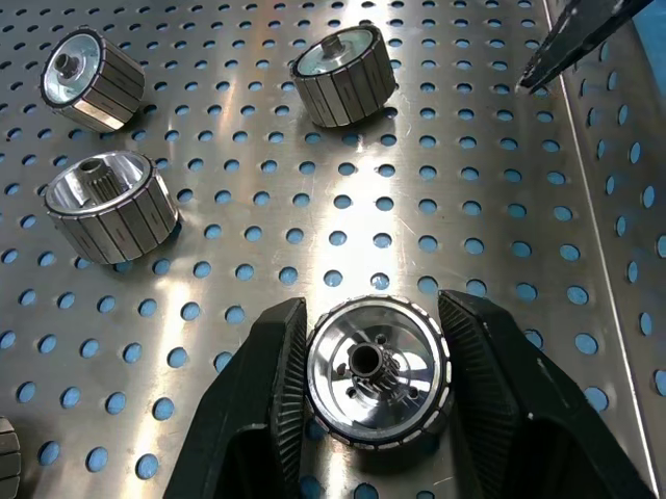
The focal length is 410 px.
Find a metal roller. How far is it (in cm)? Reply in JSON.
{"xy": [109, 203], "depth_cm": 12.8}
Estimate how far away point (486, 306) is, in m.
0.096
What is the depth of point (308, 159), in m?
0.159
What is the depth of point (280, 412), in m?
0.071
